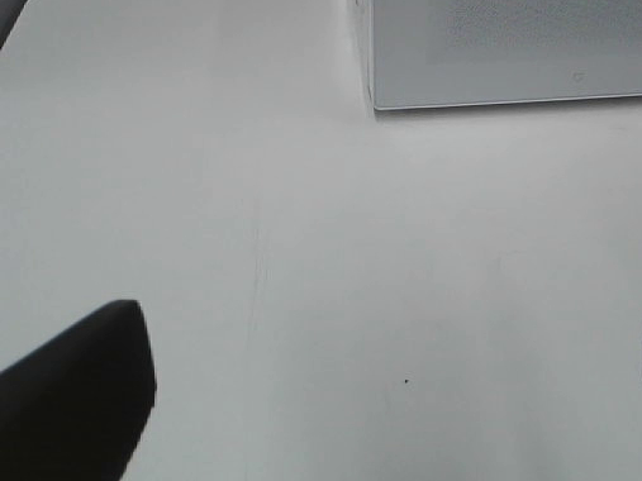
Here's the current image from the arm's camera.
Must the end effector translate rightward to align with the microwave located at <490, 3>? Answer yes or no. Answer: yes
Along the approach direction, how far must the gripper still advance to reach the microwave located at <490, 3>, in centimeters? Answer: 37.9 cm
